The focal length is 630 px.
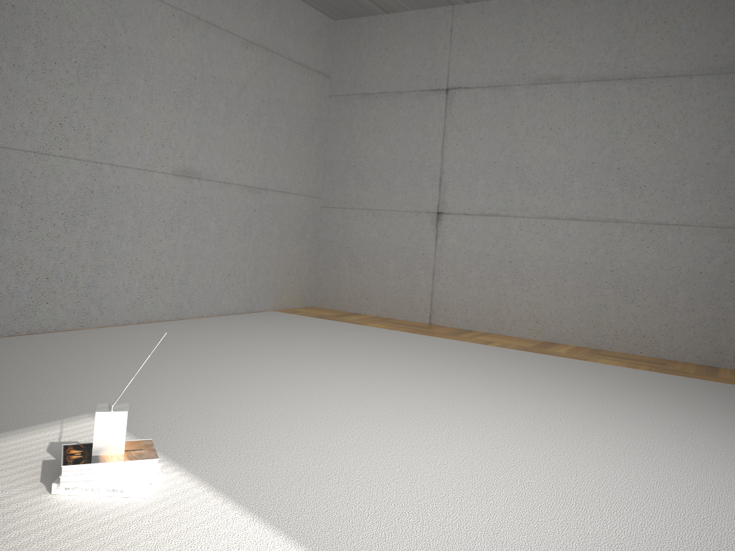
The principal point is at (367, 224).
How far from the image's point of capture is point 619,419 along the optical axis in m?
3.13

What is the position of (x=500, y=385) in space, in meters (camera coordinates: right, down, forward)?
(0.77, 0.94, 3.69)

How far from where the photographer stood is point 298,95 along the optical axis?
6.48m

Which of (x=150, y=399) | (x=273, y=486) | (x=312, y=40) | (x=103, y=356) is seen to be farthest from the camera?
(x=312, y=40)

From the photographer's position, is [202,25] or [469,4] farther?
[469,4]

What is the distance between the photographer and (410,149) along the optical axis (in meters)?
6.40

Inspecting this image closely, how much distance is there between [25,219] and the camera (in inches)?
161

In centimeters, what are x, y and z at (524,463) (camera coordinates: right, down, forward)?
(59, 90, 239)

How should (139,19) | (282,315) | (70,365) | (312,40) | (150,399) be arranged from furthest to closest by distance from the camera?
(312,40), (282,315), (139,19), (70,365), (150,399)

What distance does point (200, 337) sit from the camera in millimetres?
4505

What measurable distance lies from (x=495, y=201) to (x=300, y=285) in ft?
7.30

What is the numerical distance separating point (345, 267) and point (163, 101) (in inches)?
103

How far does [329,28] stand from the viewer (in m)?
6.87

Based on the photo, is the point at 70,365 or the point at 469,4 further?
the point at 469,4

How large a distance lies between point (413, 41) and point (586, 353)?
11.3 feet

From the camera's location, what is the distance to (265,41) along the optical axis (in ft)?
19.7

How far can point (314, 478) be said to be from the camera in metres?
2.09

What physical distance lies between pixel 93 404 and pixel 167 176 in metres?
2.67

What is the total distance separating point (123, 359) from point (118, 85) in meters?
2.10

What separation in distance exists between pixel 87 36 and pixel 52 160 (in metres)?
0.91

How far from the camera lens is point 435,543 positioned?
5.57 ft

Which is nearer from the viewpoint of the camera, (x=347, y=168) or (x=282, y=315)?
(x=282, y=315)

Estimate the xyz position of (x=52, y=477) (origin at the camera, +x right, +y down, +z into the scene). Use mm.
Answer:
(-959, 770, 1933)
